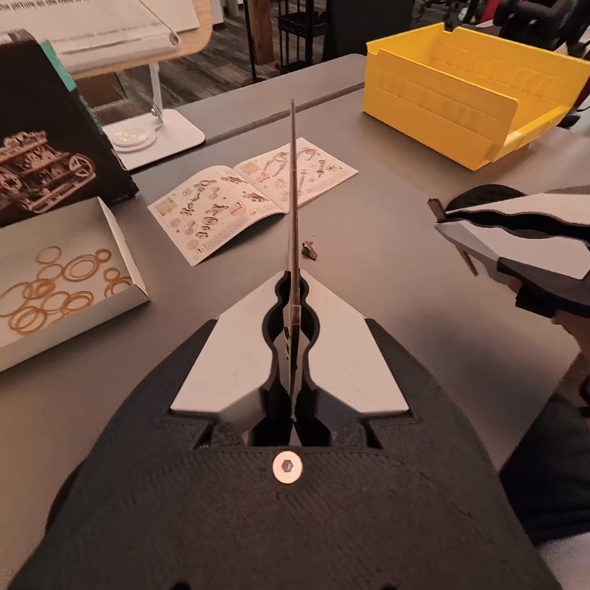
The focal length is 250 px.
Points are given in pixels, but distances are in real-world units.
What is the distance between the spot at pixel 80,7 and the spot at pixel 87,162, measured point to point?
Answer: 16.5 centimetres
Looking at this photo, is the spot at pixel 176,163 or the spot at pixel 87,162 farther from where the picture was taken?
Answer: the spot at pixel 176,163
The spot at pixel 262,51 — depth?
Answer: 241.3 centimetres
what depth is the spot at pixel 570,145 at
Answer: 45.0 centimetres
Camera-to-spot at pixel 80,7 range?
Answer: 28.2 centimetres
